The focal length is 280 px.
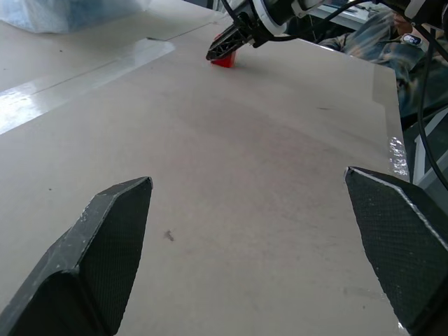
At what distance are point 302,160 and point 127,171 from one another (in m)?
0.17

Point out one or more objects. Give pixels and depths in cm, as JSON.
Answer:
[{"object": "red cube", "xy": [224, 59], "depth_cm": 40.3}]

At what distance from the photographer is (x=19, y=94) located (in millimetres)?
283

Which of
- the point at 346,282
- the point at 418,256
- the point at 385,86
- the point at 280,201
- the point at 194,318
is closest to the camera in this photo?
the point at 418,256

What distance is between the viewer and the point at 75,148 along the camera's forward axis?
23.7 cm

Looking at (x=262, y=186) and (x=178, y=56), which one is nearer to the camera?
(x=262, y=186)

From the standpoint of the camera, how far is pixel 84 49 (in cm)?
37.9

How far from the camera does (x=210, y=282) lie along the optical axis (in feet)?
0.55

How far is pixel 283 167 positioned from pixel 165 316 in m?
0.17

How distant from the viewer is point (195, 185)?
227mm

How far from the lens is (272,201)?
22.7cm

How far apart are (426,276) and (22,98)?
1.137ft

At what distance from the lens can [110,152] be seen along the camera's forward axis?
0.24 metres

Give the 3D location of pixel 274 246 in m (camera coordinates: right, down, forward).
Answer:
(0.035, 0.055, 0.196)

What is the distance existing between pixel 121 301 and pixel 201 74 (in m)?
0.35

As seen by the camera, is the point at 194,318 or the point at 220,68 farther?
the point at 220,68

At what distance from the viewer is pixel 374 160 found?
300 mm

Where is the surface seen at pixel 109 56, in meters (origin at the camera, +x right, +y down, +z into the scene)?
(-0.158, -0.156, 0.377)
